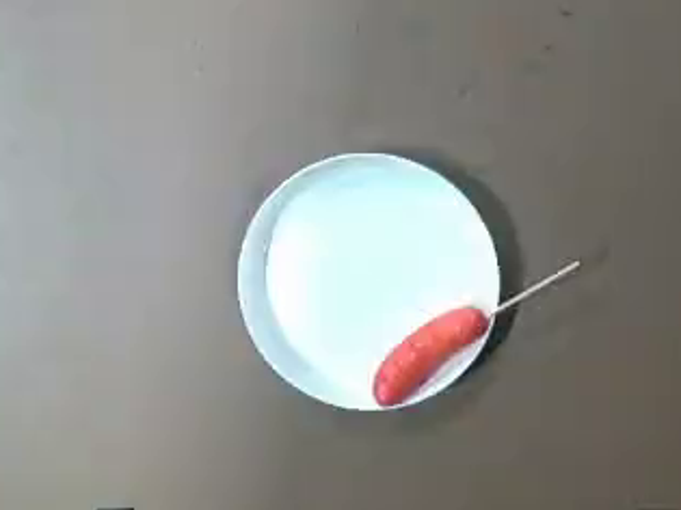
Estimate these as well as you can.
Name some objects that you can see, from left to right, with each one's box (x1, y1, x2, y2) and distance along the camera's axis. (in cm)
white plate: [238, 153, 499, 411]; 59.5 cm
red sausage on stick: [374, 261, 579, 408]; 57.7 cm

